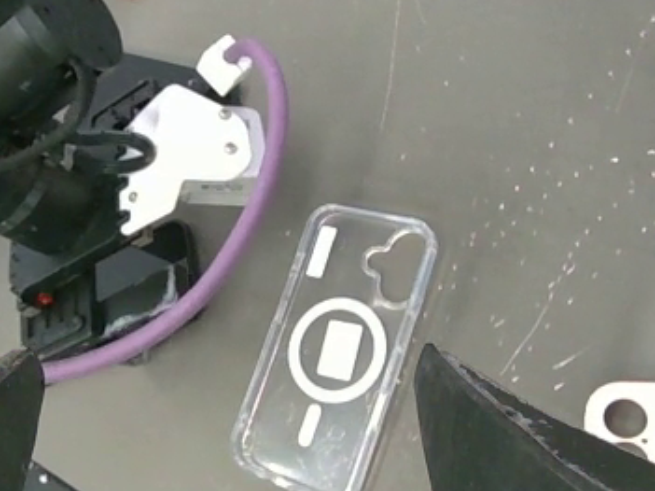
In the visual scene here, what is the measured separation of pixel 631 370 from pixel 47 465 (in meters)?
0.34

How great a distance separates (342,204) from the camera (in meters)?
0.42

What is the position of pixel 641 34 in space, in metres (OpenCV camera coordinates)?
(0.154, -0.104, 0.383)

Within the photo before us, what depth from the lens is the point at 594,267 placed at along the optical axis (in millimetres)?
352

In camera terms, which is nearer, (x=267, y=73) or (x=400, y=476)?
(x=400, y=476)

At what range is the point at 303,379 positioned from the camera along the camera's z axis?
0.39m

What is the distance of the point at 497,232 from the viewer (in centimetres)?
37.7

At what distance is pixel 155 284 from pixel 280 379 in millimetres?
93

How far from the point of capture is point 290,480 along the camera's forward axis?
1.235 feet

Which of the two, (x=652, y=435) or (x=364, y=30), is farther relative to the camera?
(x=364, y=30)

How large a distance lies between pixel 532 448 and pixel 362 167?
1.097 feet

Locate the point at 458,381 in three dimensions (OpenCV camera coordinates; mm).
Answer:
(22, 23, 125)

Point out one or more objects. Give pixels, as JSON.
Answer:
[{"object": "clear case", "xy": [338, 353]}]

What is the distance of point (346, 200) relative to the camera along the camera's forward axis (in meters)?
0.42

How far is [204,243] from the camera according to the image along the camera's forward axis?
1.482 ft

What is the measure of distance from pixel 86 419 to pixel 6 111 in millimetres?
241

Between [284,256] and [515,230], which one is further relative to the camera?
[284,256]

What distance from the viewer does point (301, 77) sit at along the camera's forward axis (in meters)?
0.47
